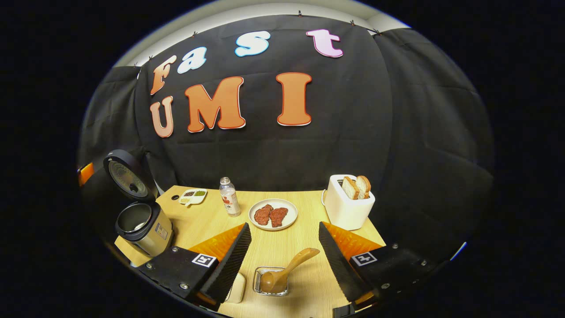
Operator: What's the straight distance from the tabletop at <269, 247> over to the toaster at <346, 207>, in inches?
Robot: ~11.7 inches
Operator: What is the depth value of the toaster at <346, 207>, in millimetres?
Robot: ~394 millimetres
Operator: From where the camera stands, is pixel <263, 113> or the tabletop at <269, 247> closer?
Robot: the tabletop at <269, 247>
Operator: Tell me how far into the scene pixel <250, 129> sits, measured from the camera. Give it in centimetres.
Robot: ~68.4 centimetres
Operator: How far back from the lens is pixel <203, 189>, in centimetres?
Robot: ~76.1 centimetres
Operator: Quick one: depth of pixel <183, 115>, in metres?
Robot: ~0.648 metres
